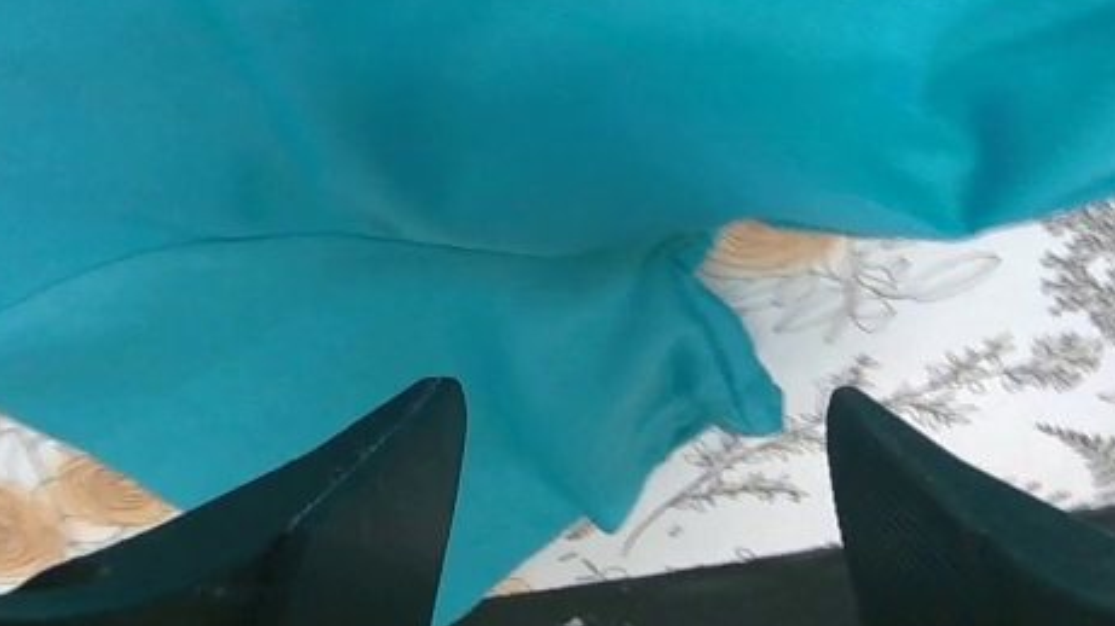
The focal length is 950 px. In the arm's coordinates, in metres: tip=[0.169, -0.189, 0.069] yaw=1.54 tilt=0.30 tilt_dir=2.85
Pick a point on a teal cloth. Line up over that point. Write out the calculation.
Teal cloth: pixel (351, 47)
Going straight down, the gripper lands at: (620, 240)
Error right in the picture ≈ -0.046 m
Error up in the picture ≈ 0.041 m
Picture right, in the arm's axes = (cos(yaw), sin(yaw)) = (cos(1.54), sin(1.54)) = (0.031, 1.000)
Picture up, in the arm's axes = (-sin(yaw), cos(yaw)) = (-1.000, 0.031)
Move = error right × picture right + error up × picture up = -0.046 × (0.031, 1.000) + 0.041 × (-1.000, 0.031) = (-0.042, -0.045) m
Target = tip + move = (0.169, -0.189) + (-0.042, -0.045) = (0.127, -0.234) m
Distance to move = √((-0.042)² + (-0.045)²) = 0.062 m
Lined up already (within 0.02 m)? 0.062 ≥ 0.02, so no
